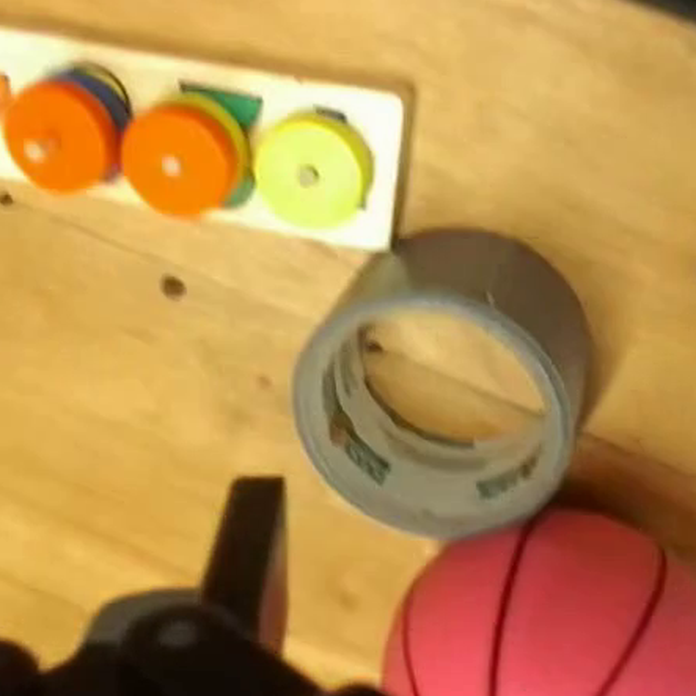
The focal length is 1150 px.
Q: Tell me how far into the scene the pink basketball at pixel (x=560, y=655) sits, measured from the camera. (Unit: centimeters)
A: ~31.4 cm.
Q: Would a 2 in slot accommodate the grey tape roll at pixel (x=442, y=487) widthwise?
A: No.
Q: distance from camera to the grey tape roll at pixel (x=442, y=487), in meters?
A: ~0.367 m.
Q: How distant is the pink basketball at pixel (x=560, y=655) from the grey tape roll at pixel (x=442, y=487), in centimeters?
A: ~7.3 cm.
